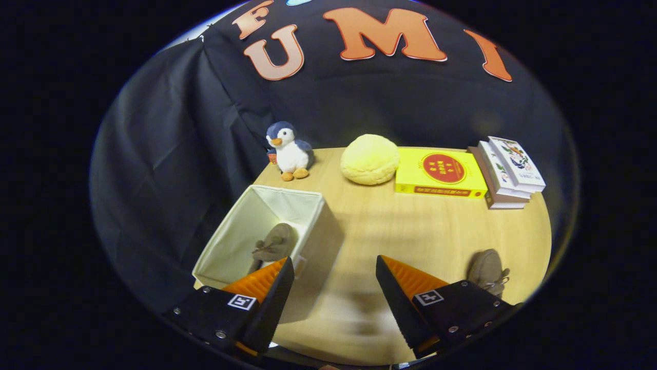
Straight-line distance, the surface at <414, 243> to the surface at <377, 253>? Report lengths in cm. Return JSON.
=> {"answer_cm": 8.5}
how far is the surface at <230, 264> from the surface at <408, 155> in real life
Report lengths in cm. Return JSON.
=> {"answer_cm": 56.3}
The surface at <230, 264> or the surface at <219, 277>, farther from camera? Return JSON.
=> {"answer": "surface at <230, 264>"}
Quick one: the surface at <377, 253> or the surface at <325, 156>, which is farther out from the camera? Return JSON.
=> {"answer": "surface at <325, 156>"}
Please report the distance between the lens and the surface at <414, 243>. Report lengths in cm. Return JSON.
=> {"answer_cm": 31.1}
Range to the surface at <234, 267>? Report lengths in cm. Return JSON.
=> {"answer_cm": 28.1}
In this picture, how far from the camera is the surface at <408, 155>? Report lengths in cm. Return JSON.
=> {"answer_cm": 46.1}
